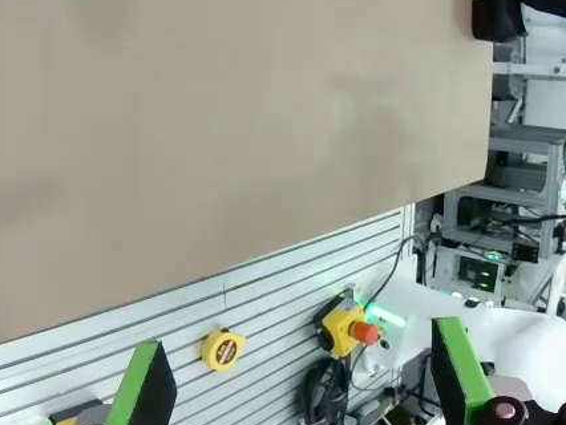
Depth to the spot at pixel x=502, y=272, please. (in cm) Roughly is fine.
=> Its depth is about 268 centimeters.
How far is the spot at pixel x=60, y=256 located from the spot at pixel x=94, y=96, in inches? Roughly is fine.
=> I'd say 5 inches.
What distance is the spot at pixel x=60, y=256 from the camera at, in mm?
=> That's 361 millimeters.
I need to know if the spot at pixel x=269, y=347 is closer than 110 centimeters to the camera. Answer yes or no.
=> yes
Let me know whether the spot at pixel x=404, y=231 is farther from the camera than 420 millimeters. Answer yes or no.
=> yes
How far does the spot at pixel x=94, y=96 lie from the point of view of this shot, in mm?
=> Maybe 359 millimeters.
